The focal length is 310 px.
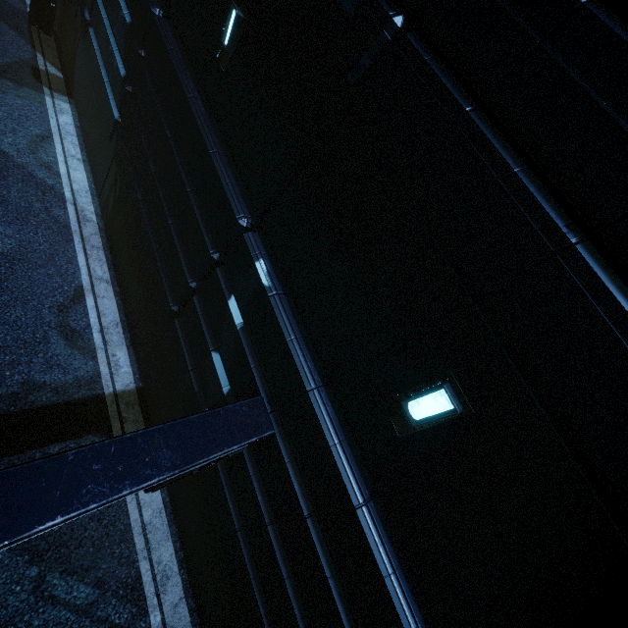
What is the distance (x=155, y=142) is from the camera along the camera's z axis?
23.0 feet

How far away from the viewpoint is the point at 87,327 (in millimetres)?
8312

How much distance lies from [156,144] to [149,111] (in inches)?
35.7

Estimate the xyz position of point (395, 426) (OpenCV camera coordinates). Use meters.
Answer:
(0.95, 1.30, 3.63)

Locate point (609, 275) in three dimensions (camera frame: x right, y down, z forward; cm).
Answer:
(218, -28, 231)

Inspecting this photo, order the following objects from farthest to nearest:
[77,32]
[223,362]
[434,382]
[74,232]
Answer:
[77,32]
[74,232]
[223,362]
[434,382]

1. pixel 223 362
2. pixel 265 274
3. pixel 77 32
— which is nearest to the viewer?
pixel 265 274

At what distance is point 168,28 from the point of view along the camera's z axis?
6.82 metres

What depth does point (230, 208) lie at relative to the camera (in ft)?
17.3

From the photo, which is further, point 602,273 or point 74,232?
point 74,232

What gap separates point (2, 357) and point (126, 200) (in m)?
4.57

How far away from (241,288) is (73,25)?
1452 cm

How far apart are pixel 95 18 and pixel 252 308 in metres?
11.3

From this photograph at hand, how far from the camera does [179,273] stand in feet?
21.3

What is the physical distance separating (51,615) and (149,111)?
33.2ft

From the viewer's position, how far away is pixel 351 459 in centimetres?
402

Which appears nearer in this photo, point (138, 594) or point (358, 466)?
point (358, 466)

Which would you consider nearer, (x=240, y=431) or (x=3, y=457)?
(x=240, y=431)

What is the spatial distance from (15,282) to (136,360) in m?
3.36

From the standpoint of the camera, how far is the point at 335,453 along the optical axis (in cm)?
398

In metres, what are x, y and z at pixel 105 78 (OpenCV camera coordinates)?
(-6.04, -6.83, 9.09)

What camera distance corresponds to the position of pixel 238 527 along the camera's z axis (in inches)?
214

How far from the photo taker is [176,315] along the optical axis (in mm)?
6957
